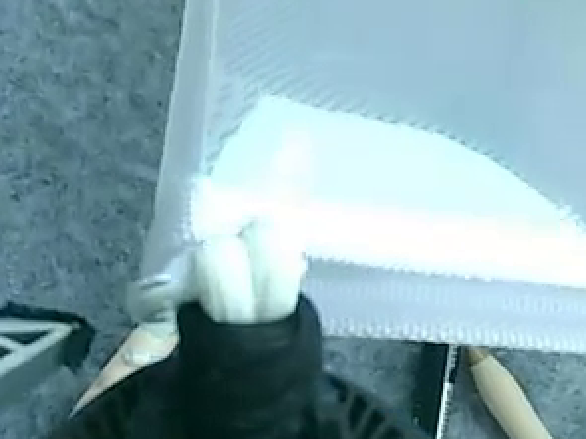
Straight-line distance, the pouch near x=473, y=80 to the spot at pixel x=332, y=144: 45 millimeters.
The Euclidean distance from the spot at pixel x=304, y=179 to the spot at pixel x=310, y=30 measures 43 millimeters.
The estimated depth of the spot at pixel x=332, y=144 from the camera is 257 millimeters.
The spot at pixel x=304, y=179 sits 253 millimeters from the camera.
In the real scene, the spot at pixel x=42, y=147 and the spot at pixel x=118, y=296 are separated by 50 millimeters, point to point.
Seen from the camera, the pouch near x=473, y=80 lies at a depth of 258 millimeters.
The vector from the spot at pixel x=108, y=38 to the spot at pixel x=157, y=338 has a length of 94 millimeters.
